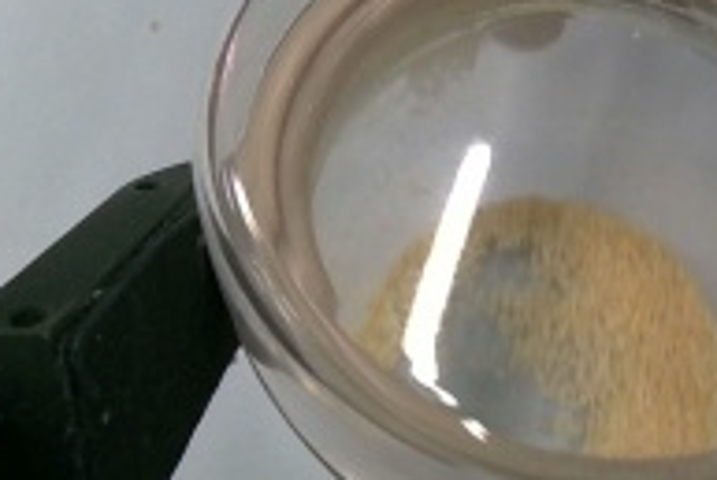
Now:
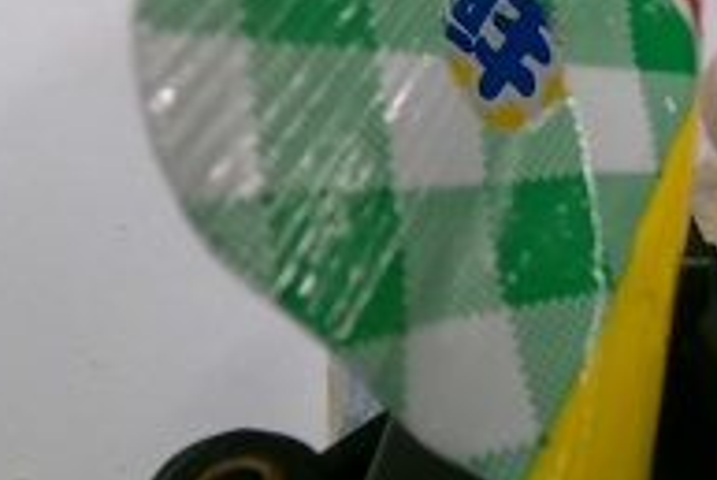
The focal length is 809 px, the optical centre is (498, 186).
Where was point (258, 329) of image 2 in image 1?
out of view
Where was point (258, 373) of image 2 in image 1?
out of view
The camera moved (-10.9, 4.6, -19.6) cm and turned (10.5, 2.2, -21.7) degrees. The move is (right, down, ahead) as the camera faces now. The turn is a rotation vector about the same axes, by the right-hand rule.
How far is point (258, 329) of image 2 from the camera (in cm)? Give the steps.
Same point in image 1: out of view, so can't triangulate
Depth ≈ 28.3 cm
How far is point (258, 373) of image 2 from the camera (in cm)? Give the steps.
Same point in image 1: out of view, so can't triangulate
Depth ≈ 27.4 cm
